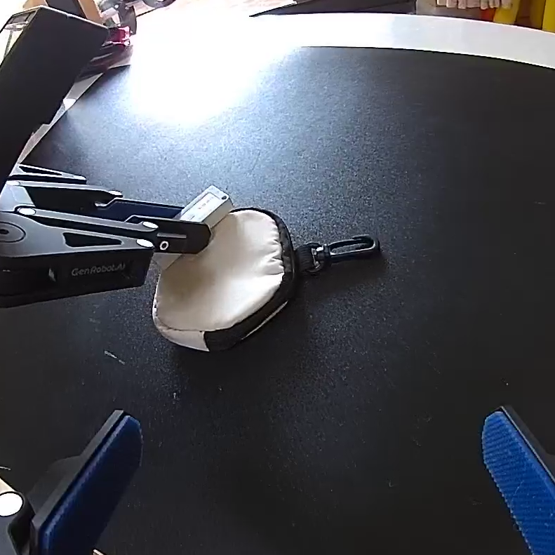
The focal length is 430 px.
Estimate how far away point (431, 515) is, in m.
0.160
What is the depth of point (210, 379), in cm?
21.3
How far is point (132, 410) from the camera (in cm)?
21.2
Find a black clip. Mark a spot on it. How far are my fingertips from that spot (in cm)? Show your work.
Where the fingertips would meet: pixel (312, 415), depth ~ 12.9 cm
Black clip: pixel (315, 257), depth ~ 23.6 cm
Ahead = object depth - fingertip depth = 23.6 - 12.9 = 10.7 cm
Right of the fingertips ~ 0.3 cm
Down from the fingertips ~ -5.8 cm
Straight-line distance = sqrt(ahead**2 + right**2 + down**2) = sqrt(10.7**2 + 0.3**2 + (-5.8)**2) = 12.2 cm
